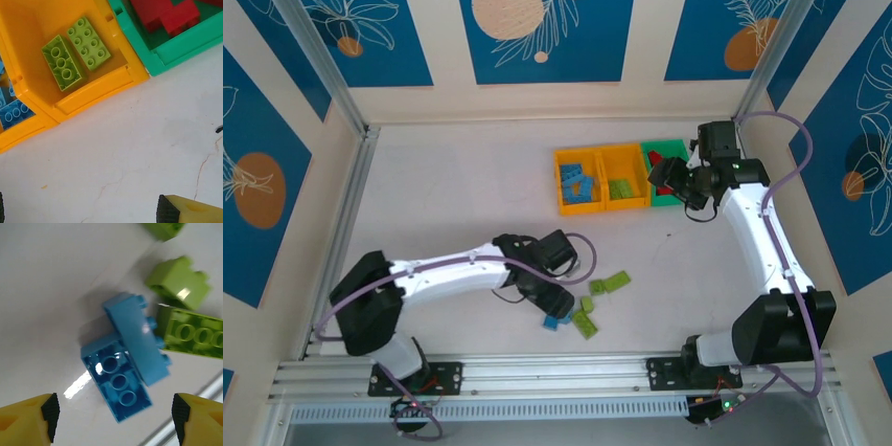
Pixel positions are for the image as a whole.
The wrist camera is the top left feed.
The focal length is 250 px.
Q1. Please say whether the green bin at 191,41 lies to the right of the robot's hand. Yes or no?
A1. Yes

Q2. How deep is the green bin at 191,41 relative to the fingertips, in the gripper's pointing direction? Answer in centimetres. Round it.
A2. 16

